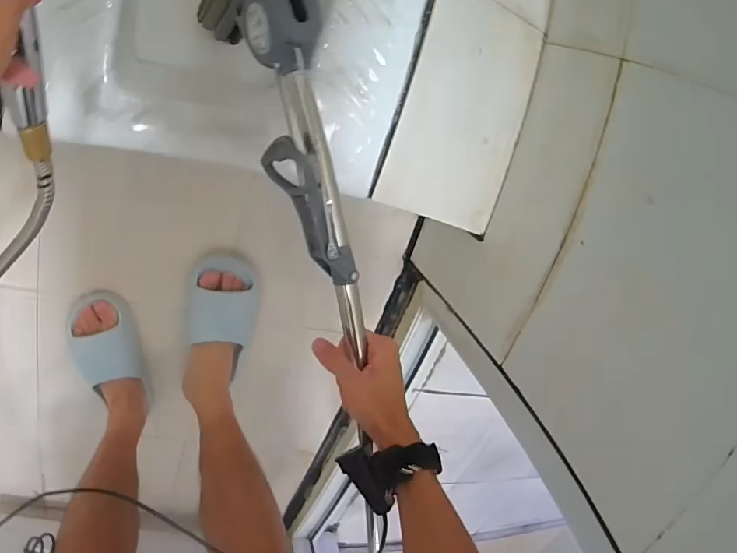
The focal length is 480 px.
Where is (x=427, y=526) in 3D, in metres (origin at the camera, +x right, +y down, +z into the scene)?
(0.062, 0.200, 0.362)

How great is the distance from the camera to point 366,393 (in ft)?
1.42

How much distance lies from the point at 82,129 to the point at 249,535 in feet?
1.60

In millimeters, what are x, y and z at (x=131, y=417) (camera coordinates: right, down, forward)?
(-343, 209, 618)

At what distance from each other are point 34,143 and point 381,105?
15.03 inches

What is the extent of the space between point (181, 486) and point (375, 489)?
0.60m

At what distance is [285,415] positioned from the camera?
852 mm

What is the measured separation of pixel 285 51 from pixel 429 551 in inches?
16.88

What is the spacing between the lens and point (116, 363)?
0.69 m

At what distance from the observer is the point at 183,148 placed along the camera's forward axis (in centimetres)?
47.5

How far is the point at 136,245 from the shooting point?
62.7 cm

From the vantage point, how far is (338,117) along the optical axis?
1.779 ft

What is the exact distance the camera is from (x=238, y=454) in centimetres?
58.4

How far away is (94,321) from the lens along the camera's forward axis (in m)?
0.62

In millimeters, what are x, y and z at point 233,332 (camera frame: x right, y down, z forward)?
(-207, 86, 710)

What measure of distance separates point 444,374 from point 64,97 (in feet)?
2.66

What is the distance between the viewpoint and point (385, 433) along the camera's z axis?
16.63 inches

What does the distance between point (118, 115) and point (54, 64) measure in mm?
91
